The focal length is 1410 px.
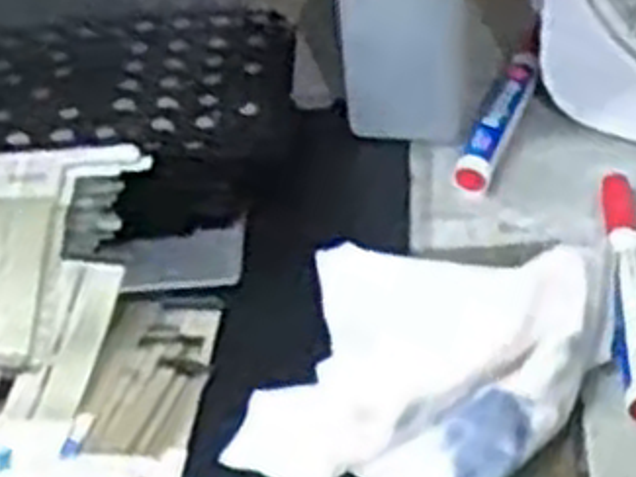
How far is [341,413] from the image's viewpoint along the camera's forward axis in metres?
0.511

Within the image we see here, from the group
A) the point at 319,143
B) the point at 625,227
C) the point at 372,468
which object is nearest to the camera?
the point at 372,468

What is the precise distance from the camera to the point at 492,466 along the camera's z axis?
19.45 inches

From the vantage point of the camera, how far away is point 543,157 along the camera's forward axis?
647mm

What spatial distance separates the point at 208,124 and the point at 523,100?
16.0 centimetres

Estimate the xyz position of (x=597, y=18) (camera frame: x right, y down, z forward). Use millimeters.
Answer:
(127, -100, 630)

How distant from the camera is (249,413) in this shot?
52.4 centimetres

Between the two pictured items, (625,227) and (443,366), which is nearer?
(443,366)

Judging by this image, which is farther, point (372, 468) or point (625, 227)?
point (625, 227)

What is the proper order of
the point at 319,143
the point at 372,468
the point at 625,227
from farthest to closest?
the point at 319,143 → the point at 625,227 → the point at 372,468

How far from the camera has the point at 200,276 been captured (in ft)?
1.970

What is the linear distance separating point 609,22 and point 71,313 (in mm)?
270

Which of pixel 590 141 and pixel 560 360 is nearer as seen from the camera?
pixel 560 360

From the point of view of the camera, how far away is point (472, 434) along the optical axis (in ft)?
1.653

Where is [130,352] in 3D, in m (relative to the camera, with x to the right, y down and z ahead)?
(-0.072, 0.044, 0.552)

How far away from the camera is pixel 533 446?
501 millimetres

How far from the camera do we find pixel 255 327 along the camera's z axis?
0.587 meters

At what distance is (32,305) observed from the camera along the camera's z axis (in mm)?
553

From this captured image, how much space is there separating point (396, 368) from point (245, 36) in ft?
0.760

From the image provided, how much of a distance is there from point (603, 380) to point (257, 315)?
149mm

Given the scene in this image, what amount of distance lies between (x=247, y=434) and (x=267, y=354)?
6.2 centimetres

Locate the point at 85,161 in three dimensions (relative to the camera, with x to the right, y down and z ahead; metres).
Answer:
(-0.099, -0.033, 0.610)

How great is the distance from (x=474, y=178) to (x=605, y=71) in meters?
0.079
